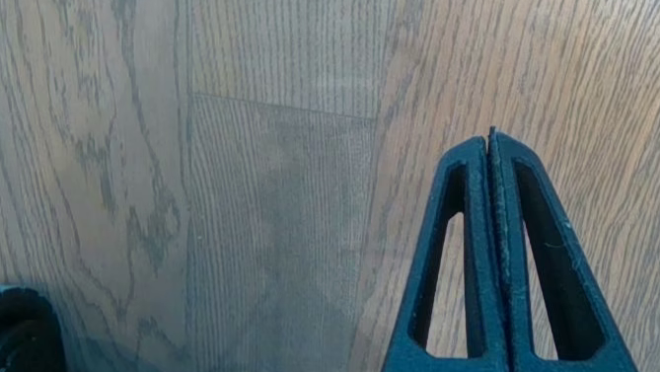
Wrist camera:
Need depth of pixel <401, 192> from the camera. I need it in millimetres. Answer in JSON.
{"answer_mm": 449}
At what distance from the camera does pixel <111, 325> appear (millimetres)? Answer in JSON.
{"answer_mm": 536}
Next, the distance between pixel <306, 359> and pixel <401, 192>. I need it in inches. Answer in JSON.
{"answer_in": 6.5}
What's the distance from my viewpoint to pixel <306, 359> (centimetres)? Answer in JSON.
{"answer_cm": 51.6}
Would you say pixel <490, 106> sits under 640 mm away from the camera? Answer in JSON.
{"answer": true}
